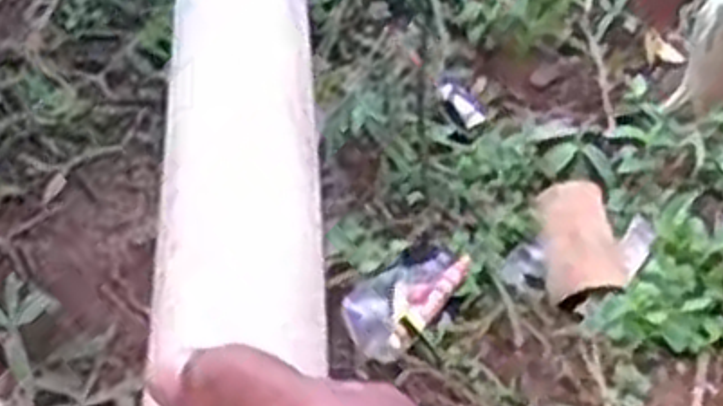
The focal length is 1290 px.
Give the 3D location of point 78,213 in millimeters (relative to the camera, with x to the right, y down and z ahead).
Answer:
(-208, 8, 934)

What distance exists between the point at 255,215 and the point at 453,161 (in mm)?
510

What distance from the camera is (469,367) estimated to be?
832 millimetres

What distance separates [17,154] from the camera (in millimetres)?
982

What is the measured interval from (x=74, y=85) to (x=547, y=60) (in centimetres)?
39.6

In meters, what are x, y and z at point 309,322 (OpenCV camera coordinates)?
(-0.019, 0.043, 0.466)

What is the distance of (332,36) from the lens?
3.675ft

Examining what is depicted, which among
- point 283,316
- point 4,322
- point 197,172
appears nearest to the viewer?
point 283,316

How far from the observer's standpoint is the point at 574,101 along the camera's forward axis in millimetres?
1083

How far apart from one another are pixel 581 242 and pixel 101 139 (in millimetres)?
379

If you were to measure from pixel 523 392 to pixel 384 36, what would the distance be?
15.62 inches

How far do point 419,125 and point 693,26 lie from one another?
277mm

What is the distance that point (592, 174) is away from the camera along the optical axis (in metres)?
1.000

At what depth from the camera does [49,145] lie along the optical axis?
996 millimetres

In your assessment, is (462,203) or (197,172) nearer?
(197,172)

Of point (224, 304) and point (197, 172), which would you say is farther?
point (197, 172)

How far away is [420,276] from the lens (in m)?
0.890

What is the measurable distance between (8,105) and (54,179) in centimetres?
10.7

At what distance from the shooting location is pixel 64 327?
0.822 metres

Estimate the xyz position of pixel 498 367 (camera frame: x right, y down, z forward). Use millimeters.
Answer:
(89, 107, 847)

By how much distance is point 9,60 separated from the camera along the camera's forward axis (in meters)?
1.067

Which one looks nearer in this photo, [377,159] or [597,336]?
[597,336]

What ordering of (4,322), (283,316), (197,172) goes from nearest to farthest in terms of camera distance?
(283,316) < (197,172) < (4,322)
